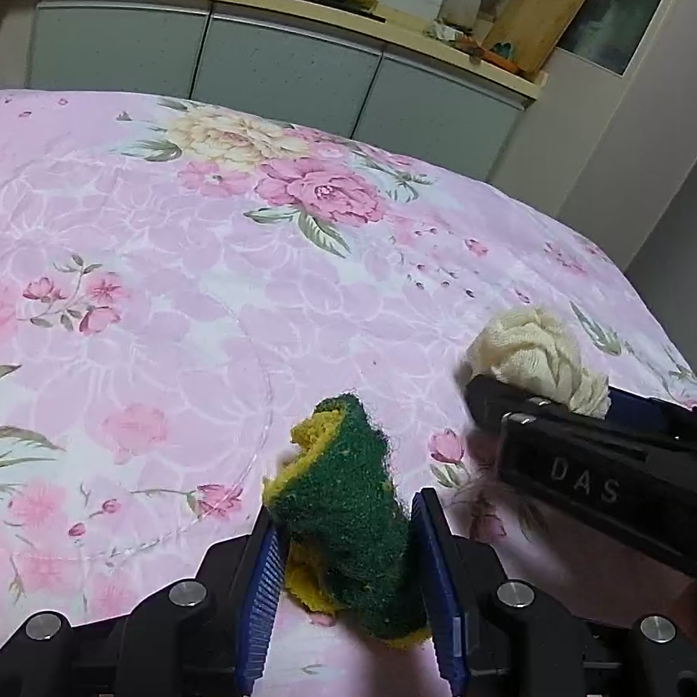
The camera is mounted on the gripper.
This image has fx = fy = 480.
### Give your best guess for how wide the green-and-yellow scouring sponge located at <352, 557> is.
2.6 centimeters

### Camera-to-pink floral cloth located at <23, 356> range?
13.2 centimeters

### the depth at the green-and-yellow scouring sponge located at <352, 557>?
9.9 centimeters

